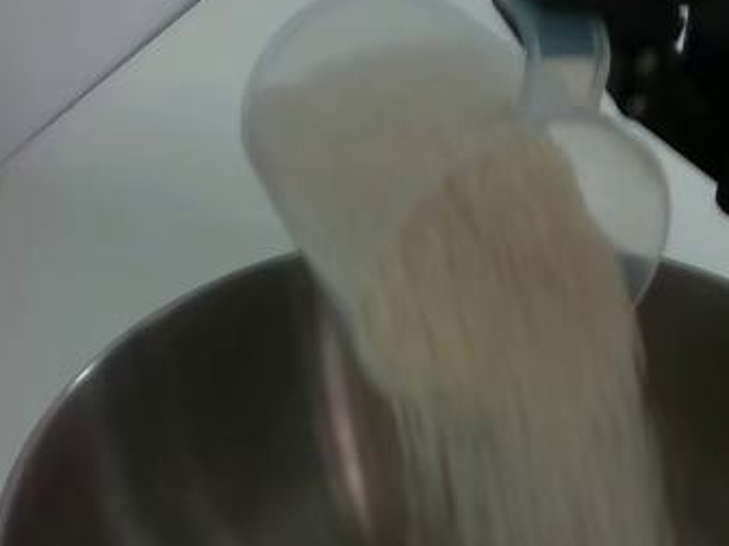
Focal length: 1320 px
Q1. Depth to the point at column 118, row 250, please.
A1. 53.6 cm.

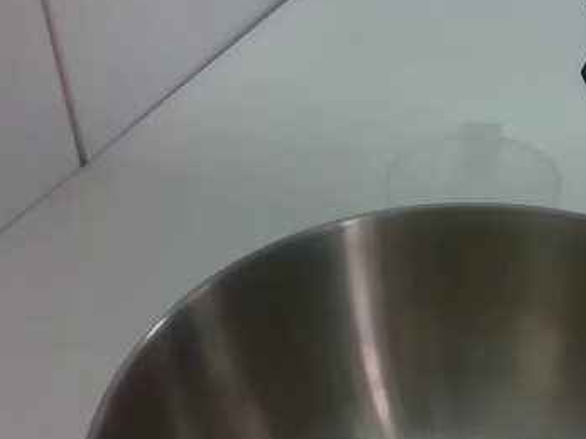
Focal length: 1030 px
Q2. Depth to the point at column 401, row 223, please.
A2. 37.0 cm.

